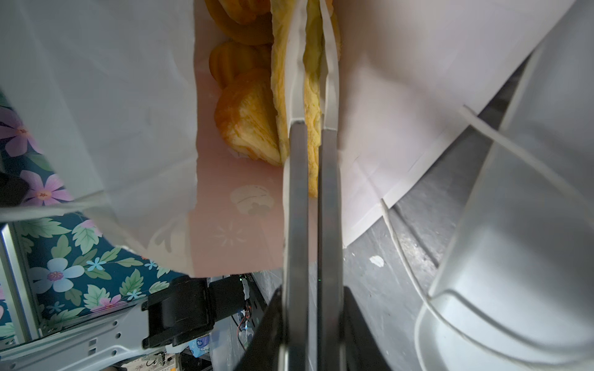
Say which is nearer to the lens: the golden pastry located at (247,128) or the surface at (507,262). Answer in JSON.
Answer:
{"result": "surface at (507,262)"}
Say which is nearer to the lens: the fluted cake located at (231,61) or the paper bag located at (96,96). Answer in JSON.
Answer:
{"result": "paper bag"}
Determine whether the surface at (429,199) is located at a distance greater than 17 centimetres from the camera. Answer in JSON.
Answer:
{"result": false}
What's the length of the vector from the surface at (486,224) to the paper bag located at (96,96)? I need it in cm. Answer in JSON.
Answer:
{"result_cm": 18.1}
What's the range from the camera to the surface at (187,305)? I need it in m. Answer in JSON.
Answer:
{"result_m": 0.321}
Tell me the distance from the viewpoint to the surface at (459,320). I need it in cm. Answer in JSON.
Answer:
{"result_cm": 12.3}
